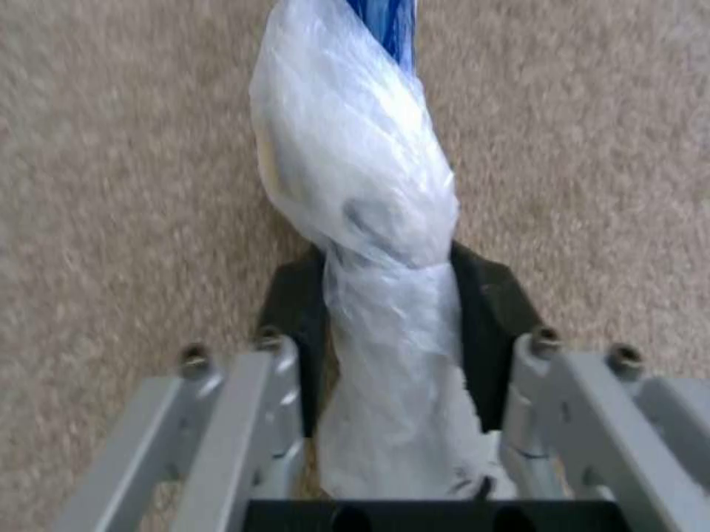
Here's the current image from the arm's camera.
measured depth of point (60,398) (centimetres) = 11.0
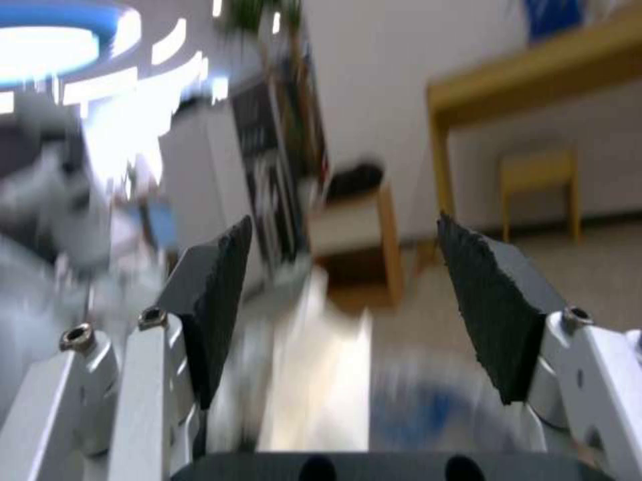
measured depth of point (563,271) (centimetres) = 124.1
